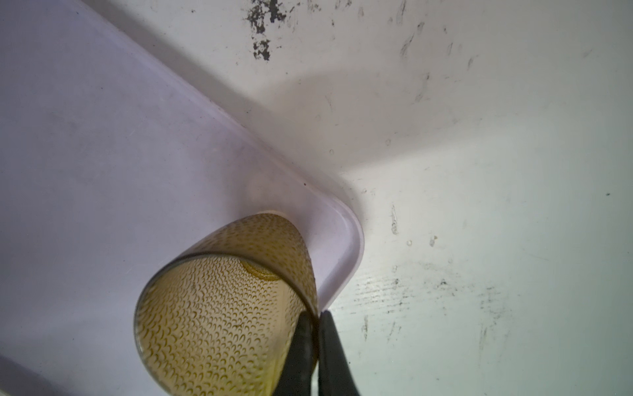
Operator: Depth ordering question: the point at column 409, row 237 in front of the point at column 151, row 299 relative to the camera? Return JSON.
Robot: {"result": false}
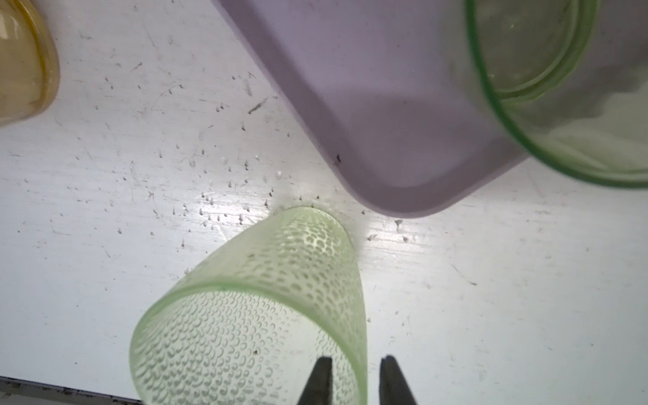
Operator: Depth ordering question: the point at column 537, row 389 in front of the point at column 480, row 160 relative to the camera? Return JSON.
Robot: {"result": false}
